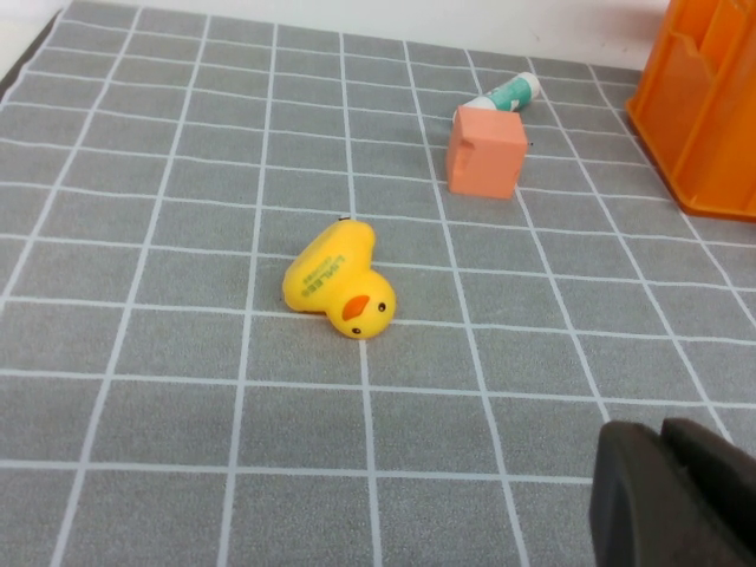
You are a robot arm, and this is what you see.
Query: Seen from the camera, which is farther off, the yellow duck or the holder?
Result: holder
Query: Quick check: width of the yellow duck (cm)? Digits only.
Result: 4.6
